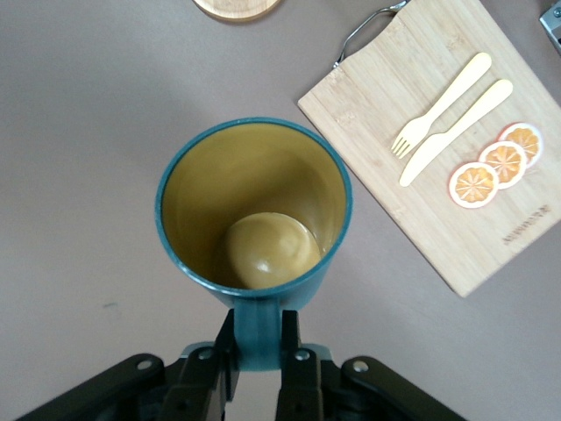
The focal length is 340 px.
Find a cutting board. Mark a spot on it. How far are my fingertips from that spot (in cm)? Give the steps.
Where the fingertips would meet: at (261, 342), depth: about 16.4 cm
Cutting board: at (388, 83), depth: about 40.8 cm
Ahead = object depth - fingertip depth = 40.8 - 16.4 = 24.4 cm
Right of the fingertips: about 13.8 cm
Down from the fingertips: about -22.0 cm
Straight-line distance = sqrt(ahead^2 + right^2 + down^2) = sqrt(24.4^2 + 13.8^2 + (-22.0)^2) = 35.6 cm
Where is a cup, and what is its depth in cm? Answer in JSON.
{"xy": [254, 197], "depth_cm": 21.6}
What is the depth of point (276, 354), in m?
0.133
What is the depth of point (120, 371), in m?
0.108
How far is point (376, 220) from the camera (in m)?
0.444
